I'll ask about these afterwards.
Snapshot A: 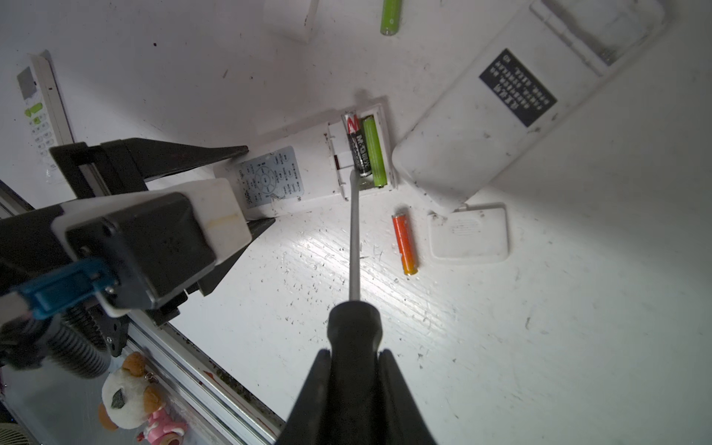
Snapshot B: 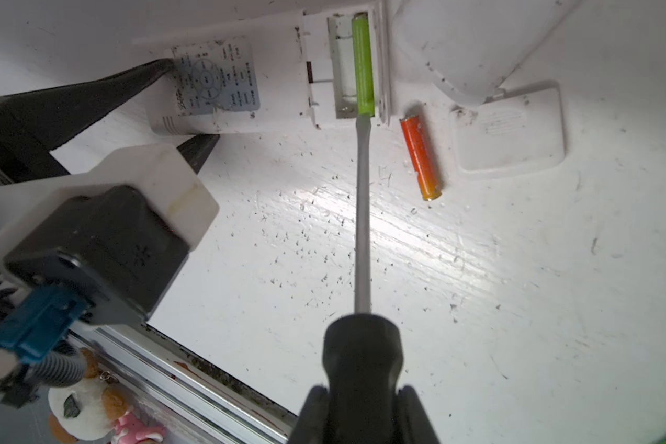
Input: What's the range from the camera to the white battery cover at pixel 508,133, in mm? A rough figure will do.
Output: 165 mm
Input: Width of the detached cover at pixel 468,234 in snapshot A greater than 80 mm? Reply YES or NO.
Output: NO
